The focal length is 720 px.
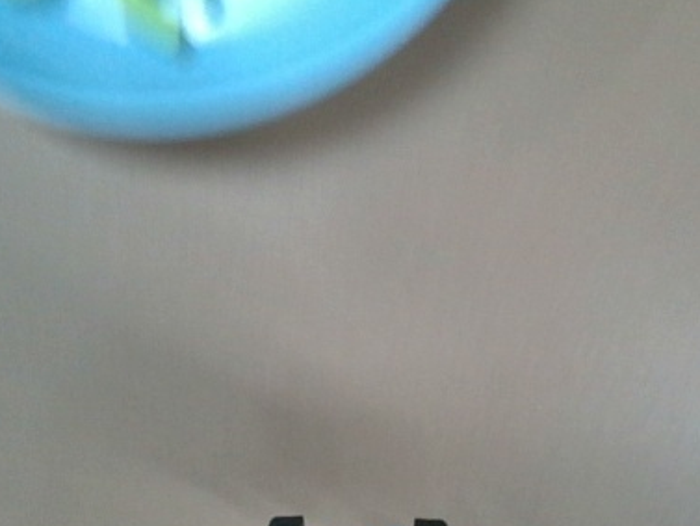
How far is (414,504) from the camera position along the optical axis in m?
0.198

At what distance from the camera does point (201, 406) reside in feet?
0.674

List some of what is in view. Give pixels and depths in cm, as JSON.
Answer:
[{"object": "blue plate", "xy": [286, 30], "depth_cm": 19.5}]

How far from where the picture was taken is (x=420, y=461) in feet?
0.651

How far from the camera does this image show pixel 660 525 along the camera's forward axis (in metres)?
0.191

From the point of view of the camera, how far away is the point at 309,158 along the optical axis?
204 mm

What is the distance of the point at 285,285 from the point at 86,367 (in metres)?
0.062

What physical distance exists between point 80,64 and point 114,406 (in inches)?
3.69

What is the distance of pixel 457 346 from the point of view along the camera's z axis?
0.198 metres

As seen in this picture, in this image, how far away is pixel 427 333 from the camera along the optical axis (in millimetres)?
199

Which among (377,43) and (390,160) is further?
(390,160)

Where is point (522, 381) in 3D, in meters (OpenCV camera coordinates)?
(0.048, 0.033, 0.196)

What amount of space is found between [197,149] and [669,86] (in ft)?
0.431

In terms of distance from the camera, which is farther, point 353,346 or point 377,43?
point 353,346

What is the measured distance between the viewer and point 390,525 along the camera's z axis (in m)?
0.199

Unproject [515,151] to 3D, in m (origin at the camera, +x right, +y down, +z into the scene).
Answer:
(0.046, -0.030, 0.198)
